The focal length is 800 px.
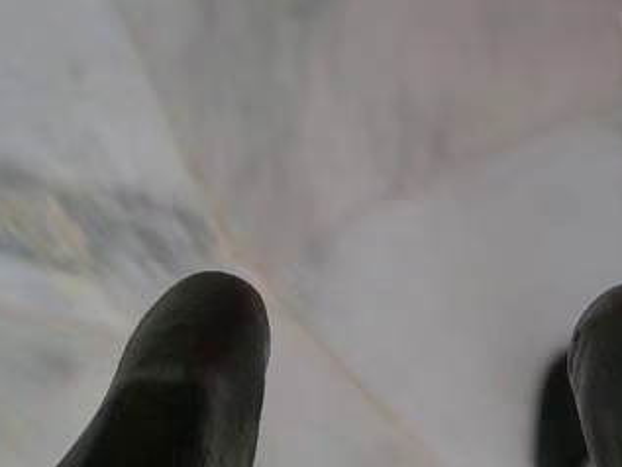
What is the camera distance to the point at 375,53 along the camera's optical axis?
0.65 metres

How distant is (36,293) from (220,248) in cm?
16.5

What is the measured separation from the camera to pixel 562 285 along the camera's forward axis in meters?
0.61

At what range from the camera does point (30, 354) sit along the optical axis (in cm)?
67.9

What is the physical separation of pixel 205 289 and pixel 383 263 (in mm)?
540

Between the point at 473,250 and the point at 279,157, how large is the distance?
175 millimetres

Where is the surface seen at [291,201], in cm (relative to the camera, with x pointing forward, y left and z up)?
(65.2, 1.6, 2.5)

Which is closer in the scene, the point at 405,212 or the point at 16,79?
the point at 405,212

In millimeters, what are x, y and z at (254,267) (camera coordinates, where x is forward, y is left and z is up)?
(652, 46, -29)

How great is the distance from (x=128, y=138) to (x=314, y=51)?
17.2cm

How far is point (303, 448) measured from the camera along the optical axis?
2.065 feet

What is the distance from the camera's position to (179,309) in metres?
0.09

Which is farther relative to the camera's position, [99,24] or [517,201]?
[99,24]

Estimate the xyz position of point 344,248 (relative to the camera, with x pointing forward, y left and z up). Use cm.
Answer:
(64.0, -2.7, -1.3)

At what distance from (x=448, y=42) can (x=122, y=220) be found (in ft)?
1.00

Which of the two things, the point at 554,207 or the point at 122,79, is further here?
the point at 122,79

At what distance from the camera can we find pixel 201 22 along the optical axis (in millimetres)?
681

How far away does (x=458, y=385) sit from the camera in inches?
24.14

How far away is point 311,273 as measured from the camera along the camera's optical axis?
0.64 metres

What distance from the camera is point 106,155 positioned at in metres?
0.68

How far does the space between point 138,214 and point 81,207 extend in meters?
0.05
